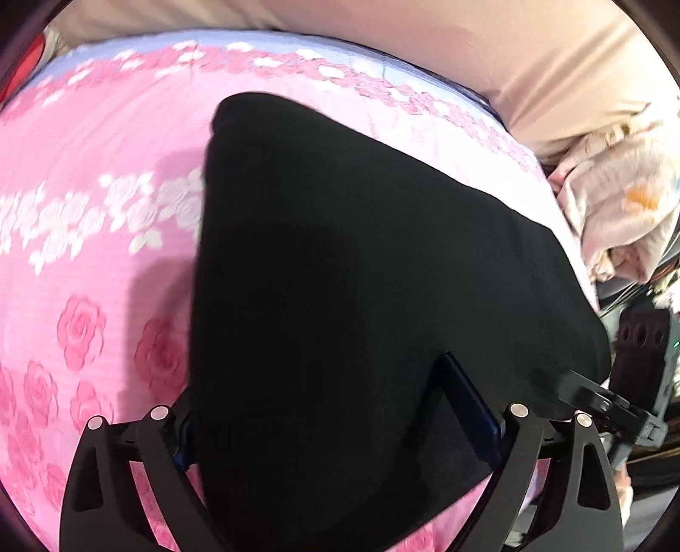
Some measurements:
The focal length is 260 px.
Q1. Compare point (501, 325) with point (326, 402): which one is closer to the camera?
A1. Point (326, 402).

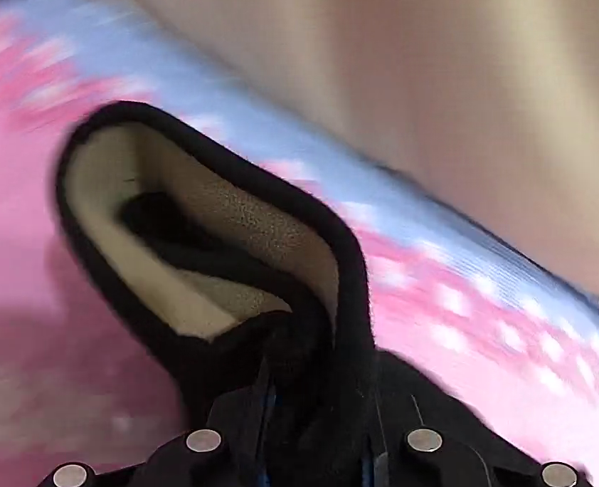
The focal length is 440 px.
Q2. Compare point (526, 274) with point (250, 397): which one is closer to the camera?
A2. Point (250, 397).

